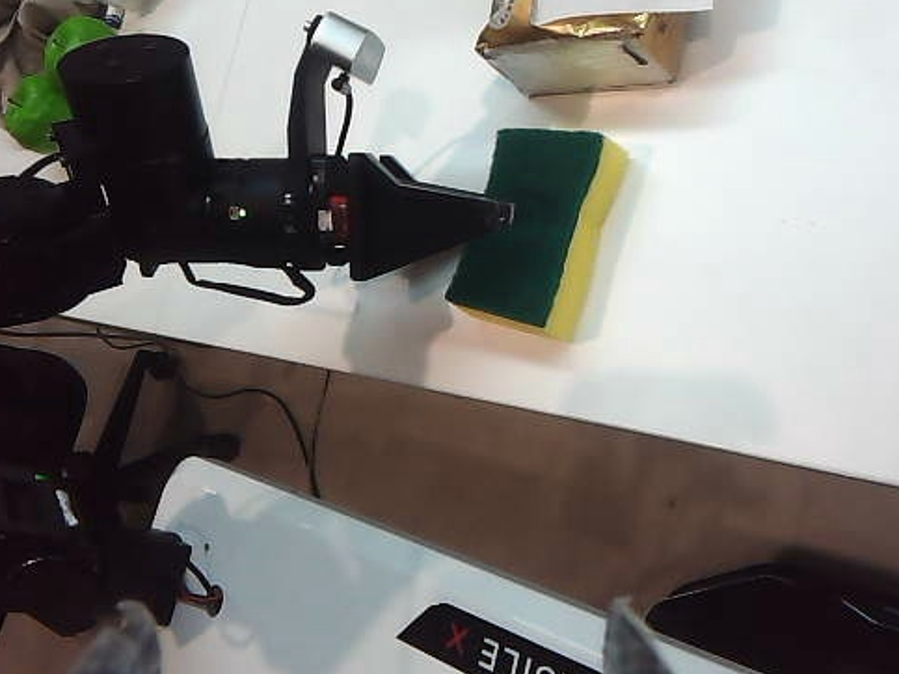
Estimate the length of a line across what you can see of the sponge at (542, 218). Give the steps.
Actual size ~ 10.3 cm
Edges: (510, 323), (570, 131)
Size in the image = sqrt((570 - 510)**2 + (323 - 131)**2) = 201 px
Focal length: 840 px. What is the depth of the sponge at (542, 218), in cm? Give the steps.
Depth = focal length * actual size / size in the image = 840 * 10.3 / 201 = 43.0 cm
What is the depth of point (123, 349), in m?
2.30
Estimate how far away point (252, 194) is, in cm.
41.5
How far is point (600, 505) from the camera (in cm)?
129.7
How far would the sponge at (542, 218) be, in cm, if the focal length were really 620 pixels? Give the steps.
Depth = focal length * actual size / size in the image = 620 * 10.3 / 201 = 31.8 cm
